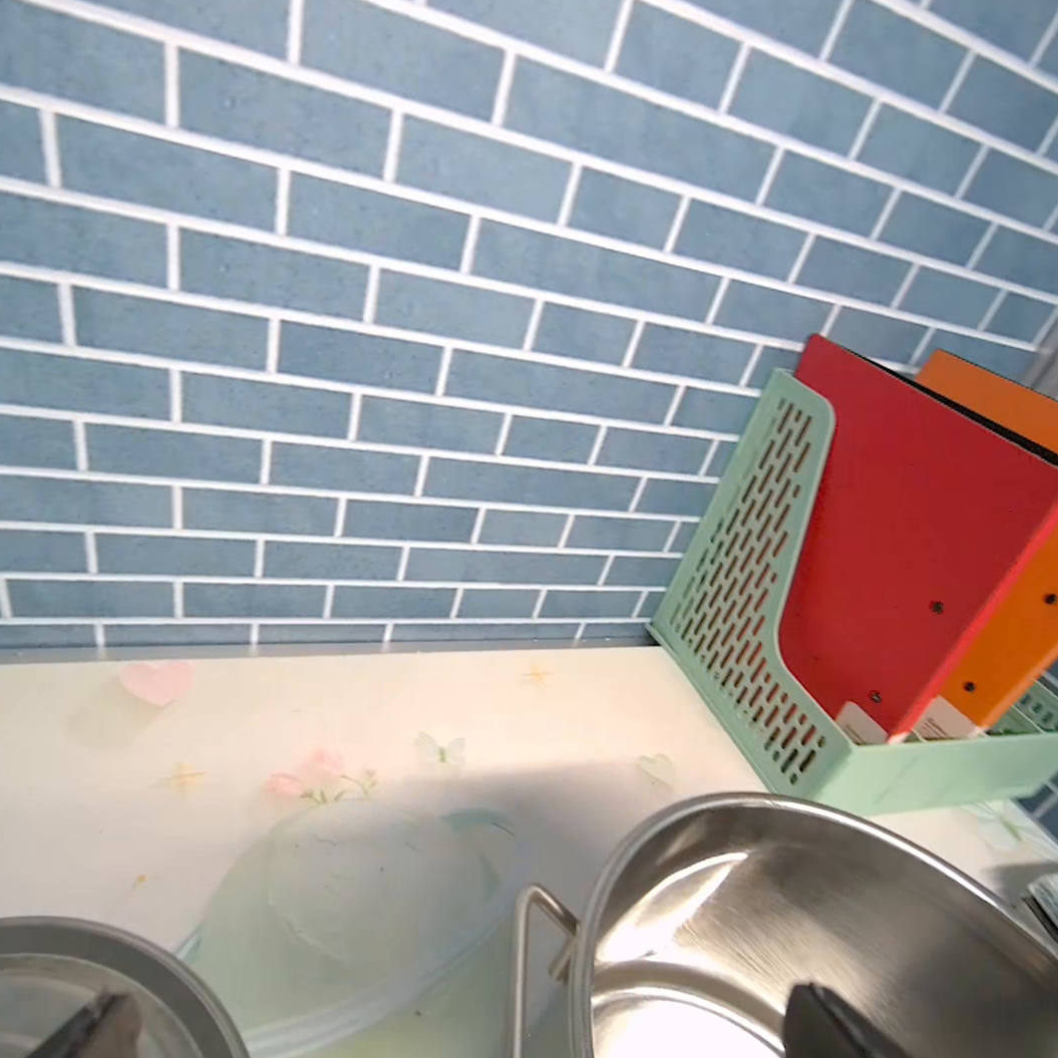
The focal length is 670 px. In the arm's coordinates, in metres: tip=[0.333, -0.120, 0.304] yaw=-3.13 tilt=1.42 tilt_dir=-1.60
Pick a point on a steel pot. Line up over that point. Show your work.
Steel pot: pixel (752, 895)
Going straight down, the gripper lands: below the image
Offset right in the image ≈ 0.208 m
Offset up in the image ≈ 0.163 m
Image right, in the arm's axes = (cos(yaw), sin(yaw)) = (cos(-3.13), sin(-3.13)) = (-1.000, -0.012)
Image up, in the arm's axes = (-sin(yaw), cos(yaw)) = (0.012, -1.000)
Move = offset right × image right + offset up × image up = 0.208 × (-1.000, -0.012) + 0.163 × (0.012, -1.000) = (-0.206, -0.165) m
New position = tip + move = (0.333, -0.120) + (-0.206, -0.165) = (0.127, -0.285) m
Length of the move = √((-0.206)² + (-0.165)²) = 0.264 m
Lined up before the move (within 0.02 m)? 0.264 ≥ 0.02, so no
